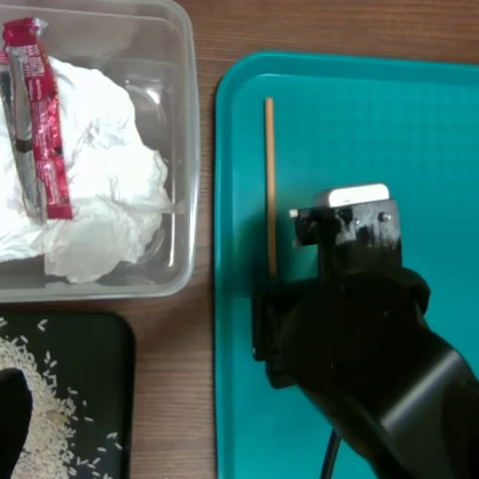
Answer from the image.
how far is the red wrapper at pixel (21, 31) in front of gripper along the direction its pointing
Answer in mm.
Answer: 208mm.
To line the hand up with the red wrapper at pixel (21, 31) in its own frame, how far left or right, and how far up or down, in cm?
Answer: 12.6cm to the left and 7.2cm up.
